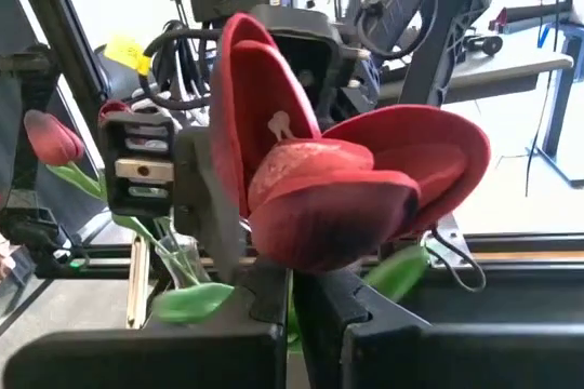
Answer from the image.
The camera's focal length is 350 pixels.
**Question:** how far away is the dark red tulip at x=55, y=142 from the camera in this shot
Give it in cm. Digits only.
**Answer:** 27.3

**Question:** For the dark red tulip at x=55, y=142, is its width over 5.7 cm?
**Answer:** No.

